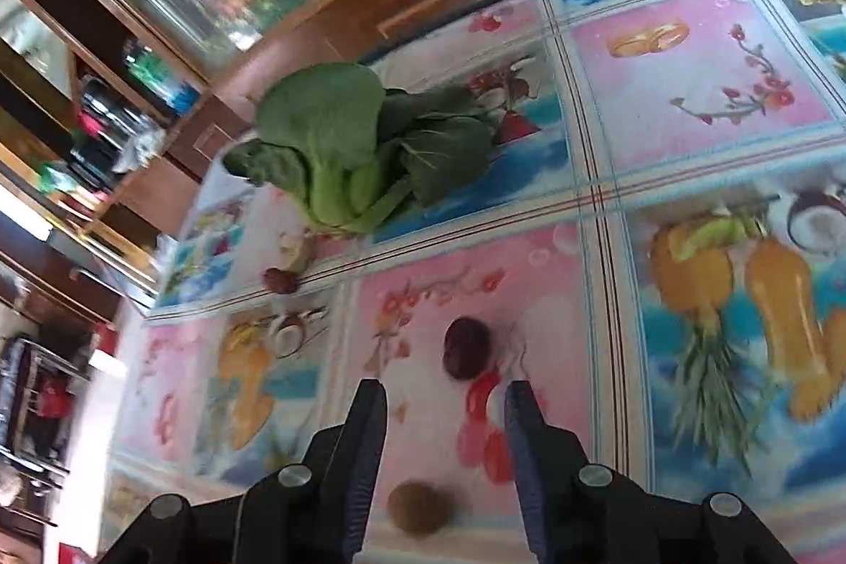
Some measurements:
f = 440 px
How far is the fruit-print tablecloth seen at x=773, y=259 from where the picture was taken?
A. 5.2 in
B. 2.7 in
A.
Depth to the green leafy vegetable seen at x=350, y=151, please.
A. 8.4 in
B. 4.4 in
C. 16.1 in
A.
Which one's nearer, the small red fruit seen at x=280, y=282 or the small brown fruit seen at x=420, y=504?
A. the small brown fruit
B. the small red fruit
A.
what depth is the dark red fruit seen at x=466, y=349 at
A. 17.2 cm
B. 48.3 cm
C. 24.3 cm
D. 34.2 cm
A.
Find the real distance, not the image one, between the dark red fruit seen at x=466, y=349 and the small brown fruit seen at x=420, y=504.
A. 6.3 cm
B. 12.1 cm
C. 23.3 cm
A.
